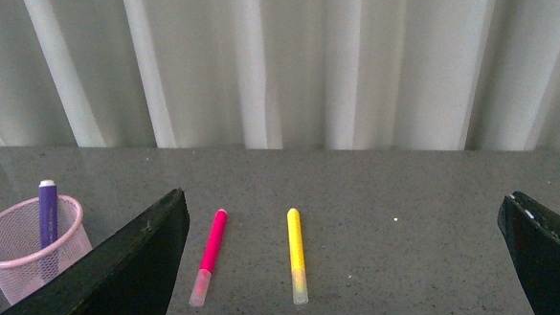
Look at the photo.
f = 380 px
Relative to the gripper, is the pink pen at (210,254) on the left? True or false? true
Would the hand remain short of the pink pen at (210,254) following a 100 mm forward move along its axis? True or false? true
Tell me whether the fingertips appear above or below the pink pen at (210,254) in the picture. above
